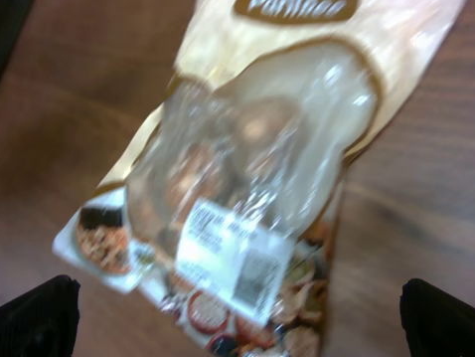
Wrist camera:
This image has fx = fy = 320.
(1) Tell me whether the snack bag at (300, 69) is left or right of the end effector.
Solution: right
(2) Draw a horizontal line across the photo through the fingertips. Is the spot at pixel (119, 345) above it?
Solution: no
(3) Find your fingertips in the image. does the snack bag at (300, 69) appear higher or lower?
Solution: higher
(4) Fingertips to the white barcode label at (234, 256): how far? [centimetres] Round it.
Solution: 4
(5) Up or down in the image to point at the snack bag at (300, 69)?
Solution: up
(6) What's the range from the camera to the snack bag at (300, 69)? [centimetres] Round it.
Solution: 16
